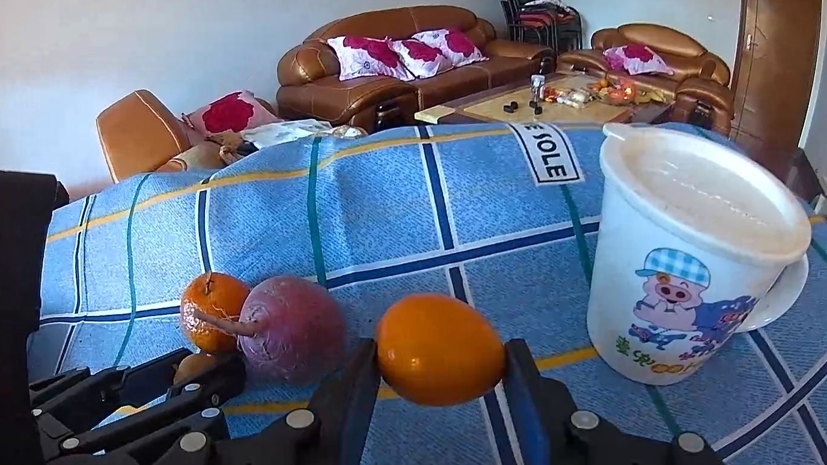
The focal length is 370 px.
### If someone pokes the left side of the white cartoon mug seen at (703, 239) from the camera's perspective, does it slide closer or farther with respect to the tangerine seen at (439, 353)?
farther

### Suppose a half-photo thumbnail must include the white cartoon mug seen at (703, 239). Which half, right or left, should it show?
right

